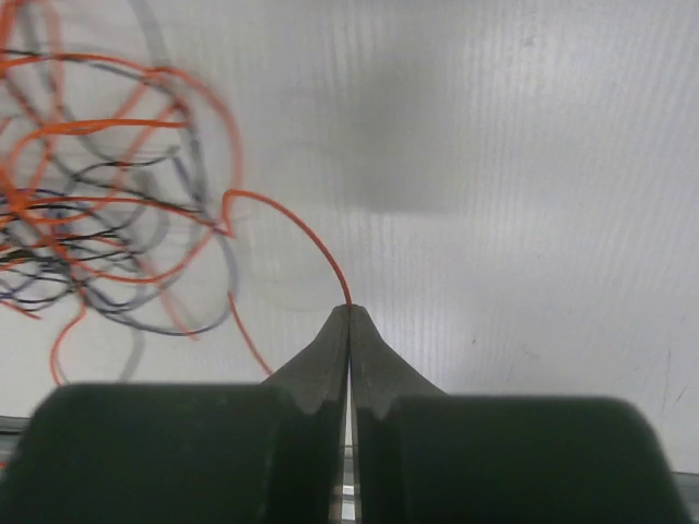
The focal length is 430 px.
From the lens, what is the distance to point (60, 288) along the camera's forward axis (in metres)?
0.244

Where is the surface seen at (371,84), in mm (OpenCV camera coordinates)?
(5, -75, 181)

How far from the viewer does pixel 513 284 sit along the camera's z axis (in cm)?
21.8

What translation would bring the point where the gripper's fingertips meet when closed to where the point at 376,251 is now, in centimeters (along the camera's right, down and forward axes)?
(1.0, -2.4, 6.6)

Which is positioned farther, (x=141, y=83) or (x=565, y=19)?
(x=141, y=83)

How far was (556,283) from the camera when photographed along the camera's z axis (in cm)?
21.6

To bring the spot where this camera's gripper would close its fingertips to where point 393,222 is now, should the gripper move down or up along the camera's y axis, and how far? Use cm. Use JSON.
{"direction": "up", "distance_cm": 3.8}

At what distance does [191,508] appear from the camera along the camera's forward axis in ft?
0.097

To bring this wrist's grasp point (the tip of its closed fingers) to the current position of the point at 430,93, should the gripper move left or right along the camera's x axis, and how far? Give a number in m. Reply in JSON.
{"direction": "right", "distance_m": 0.031}

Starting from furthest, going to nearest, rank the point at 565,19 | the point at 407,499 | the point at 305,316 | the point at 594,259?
the point at 305,316 → the point at 594,259 → the point at 565,19 → the point at 407,499

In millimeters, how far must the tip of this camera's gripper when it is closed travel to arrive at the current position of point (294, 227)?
79

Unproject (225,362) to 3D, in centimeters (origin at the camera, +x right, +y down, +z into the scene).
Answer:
(-8.0, 5.9, 25.8)

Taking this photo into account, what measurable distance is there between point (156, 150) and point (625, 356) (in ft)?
0.856

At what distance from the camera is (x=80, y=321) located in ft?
0.831

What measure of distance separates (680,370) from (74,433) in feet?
0.933

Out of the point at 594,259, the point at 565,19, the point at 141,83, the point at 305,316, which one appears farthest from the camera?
the point at 305,316

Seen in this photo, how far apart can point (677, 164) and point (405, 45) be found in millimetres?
127

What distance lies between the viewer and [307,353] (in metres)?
0.101

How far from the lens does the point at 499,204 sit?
201 millimetres

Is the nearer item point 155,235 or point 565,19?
point 565,19

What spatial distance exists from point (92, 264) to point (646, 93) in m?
0.277

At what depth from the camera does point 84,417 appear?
0.034 m

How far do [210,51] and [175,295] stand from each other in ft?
0.417

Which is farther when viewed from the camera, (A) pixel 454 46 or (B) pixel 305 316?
(B) pixel 305 316

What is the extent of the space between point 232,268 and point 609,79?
0.626 feet

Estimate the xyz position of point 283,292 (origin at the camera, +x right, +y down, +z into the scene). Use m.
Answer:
(-0.040, 0.015, 0.231)

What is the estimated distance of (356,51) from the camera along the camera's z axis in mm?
176
